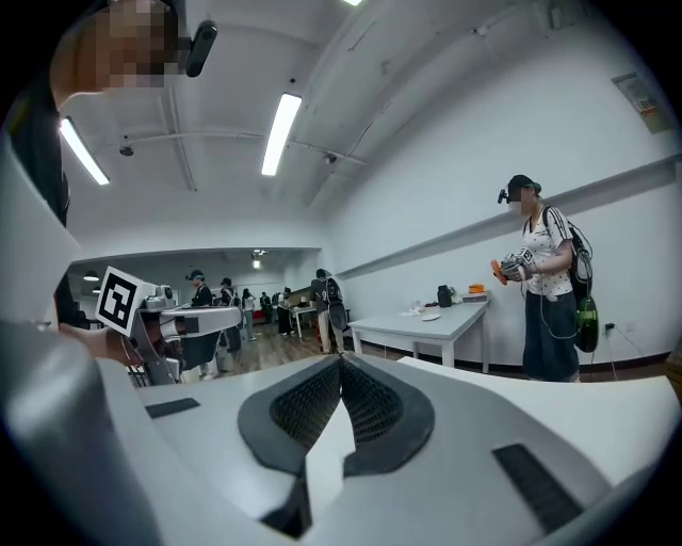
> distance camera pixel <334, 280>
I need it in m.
2.73 m
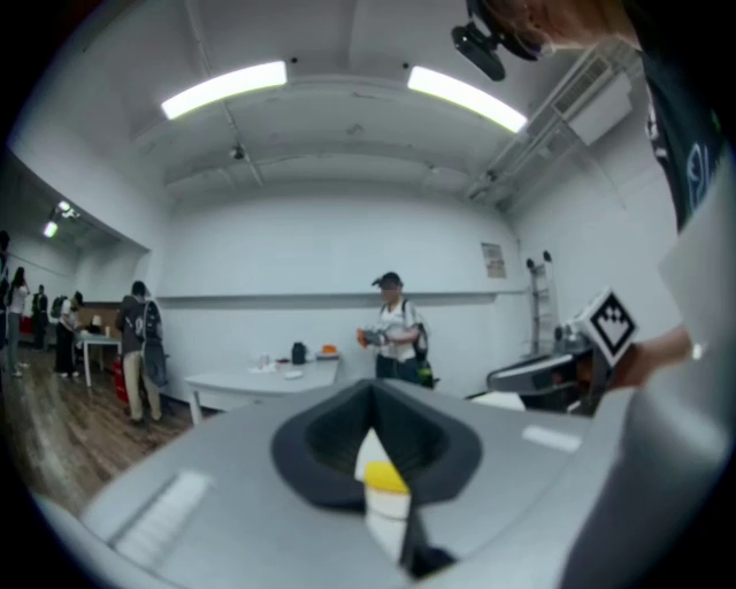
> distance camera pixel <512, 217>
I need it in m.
2.43 m
